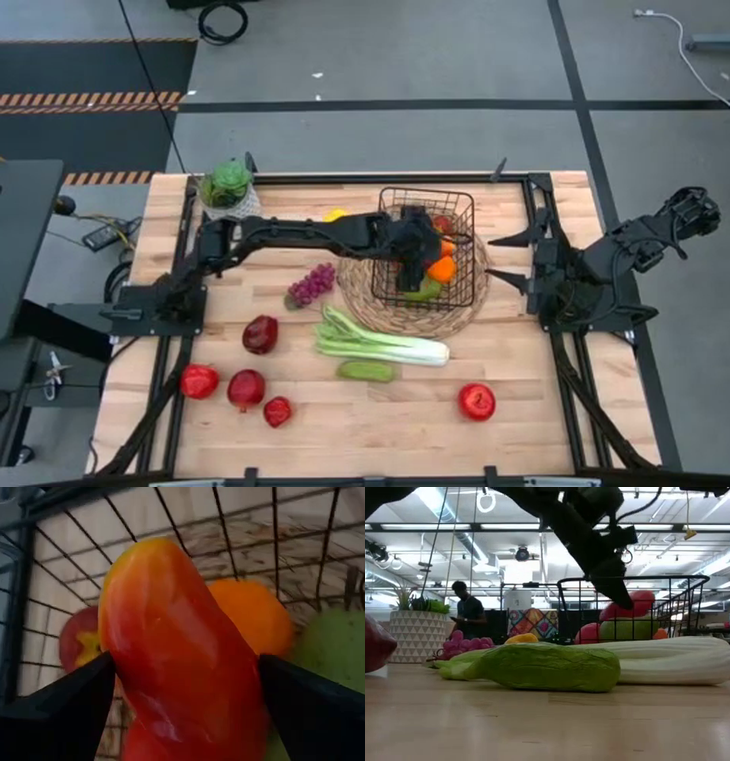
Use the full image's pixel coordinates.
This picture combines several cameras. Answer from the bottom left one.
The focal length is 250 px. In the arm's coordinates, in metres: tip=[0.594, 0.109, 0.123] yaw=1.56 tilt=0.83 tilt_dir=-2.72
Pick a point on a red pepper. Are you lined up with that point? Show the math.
Red pepper: at (178, 649)
Going straight down, the gripper lands at: (191, 667)
Gap right in the image ≈ 0.002 m
Gap up in the image ≈ 0.002 m
Image right, in the arm's axes = (cos(yaw), sin(yaw)) = (cos(1.56), sin(1.56)) = (0.011, 1.000)
Image up, in the arm's axes = (-sin(yaw), cos(yaw)) = (-1.000, 0.011)
Move = gap right × image right + gap up × image up = 0.002 × (0.011, 1.000) + 0.002 × (-1.000, 0.011) = (-0.002, 0.002) m
New position = tip + move = (0.594, 0.109) + (-0.002, 0.002) = (0.592, 0.111) m
Length of the move = √((-0.002)² + 0.002²) = 0.003 m
Lined up (within 0.02 m)? 0.003 < 0.02, so yes
